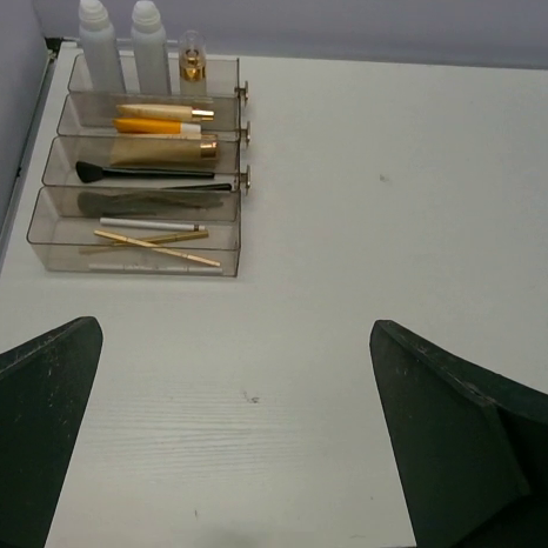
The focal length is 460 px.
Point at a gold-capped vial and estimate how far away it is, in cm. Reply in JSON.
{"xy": [193, 57], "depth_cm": 58.2}
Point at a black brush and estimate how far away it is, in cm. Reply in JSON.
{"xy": [146, 173], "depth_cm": 59.6}
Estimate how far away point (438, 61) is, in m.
0.806
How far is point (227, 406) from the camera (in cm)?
46.5
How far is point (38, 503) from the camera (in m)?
0.107
